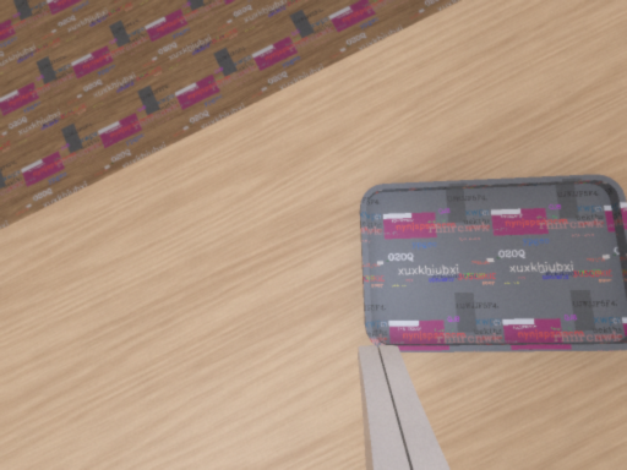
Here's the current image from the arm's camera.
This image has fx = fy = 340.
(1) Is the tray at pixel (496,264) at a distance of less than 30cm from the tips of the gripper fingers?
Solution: yes
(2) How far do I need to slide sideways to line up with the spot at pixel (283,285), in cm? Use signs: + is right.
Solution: -4.7
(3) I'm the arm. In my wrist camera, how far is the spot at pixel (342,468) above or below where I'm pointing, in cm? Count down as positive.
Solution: +16.1
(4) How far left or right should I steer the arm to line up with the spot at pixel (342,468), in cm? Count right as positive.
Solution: -0.4
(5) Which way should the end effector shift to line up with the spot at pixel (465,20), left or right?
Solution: right
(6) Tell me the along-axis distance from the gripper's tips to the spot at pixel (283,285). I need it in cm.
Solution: 11.9
